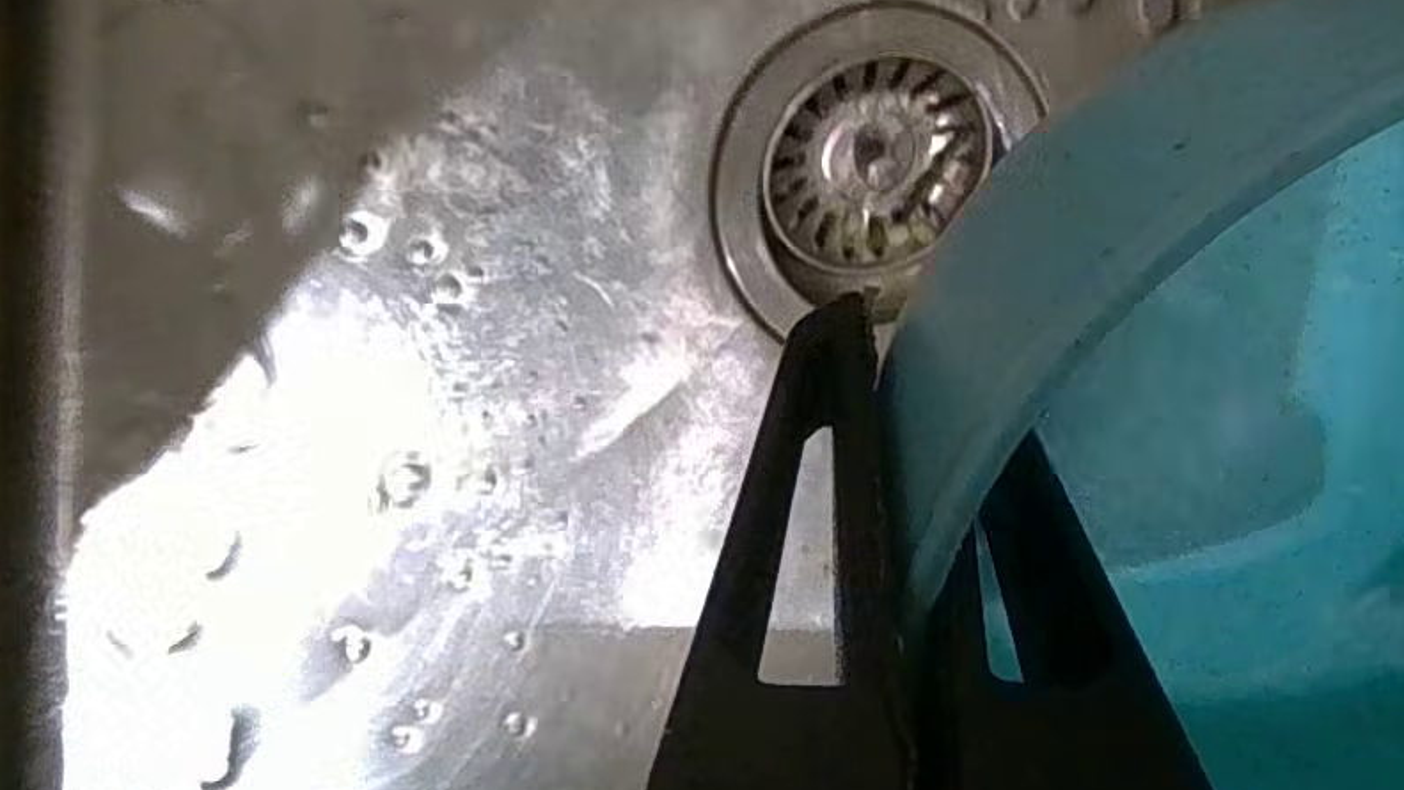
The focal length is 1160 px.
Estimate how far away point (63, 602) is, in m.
0.314
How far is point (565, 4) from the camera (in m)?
0.314
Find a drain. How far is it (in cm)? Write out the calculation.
Position in the image: (886, 102)
Edge pixels: (746, 299), (954, 16)
Size in the image = √((954 - 746)² + (299 - 16)²) = 351 px
Physical size ≈ 10.5 cm
Depth = focal length · physical size / size in the image = 1160 · 10.5 / 351 = 34.7 cm
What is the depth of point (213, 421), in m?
0.316
